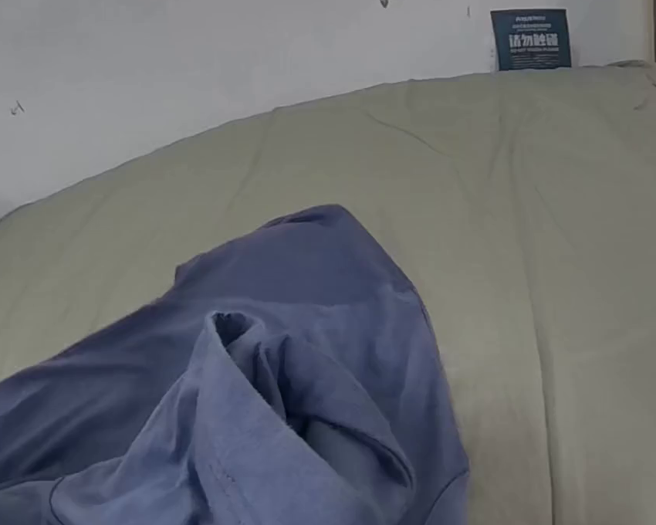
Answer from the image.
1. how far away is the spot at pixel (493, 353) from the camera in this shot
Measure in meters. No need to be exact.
0.26 m, roughly.
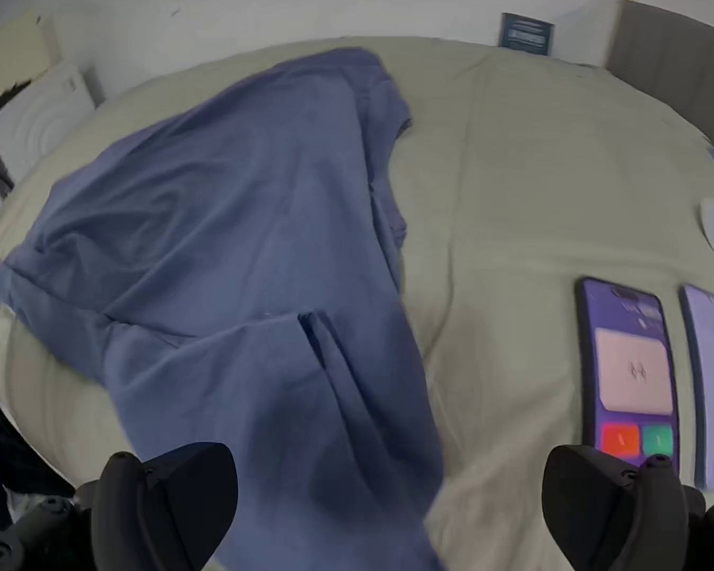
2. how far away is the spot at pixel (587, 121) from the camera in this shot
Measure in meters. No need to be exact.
0.26 m, roughly.
